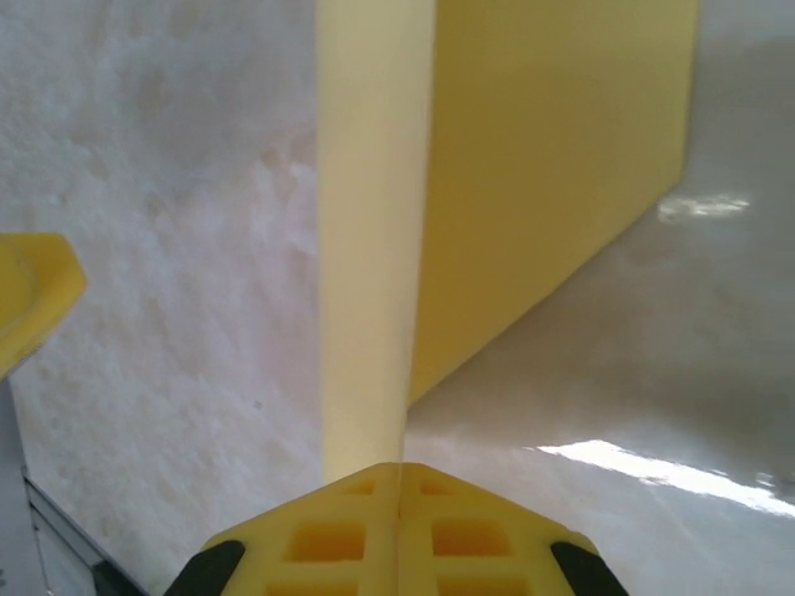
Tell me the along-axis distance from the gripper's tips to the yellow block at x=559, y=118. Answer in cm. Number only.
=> 4.5
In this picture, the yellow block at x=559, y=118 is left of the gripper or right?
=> right
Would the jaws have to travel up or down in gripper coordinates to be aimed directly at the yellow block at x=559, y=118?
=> up
